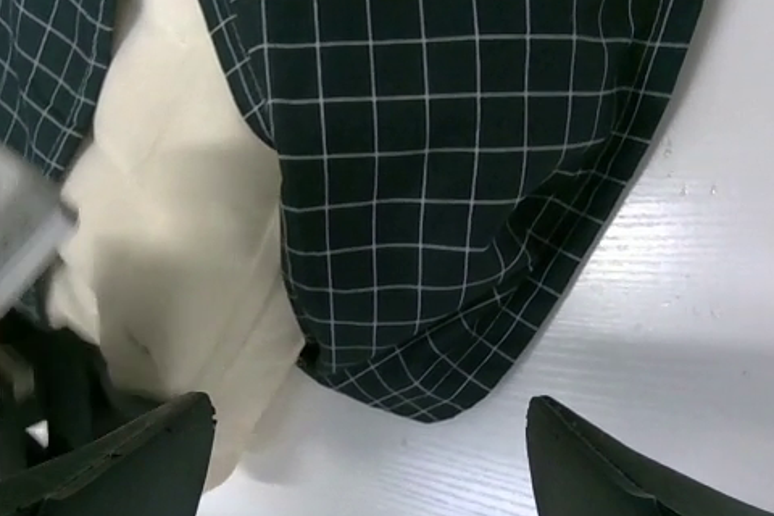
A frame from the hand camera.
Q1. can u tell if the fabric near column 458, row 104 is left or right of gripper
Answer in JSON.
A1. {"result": "right"}

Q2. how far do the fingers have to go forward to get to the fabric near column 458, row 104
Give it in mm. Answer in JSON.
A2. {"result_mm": 108}

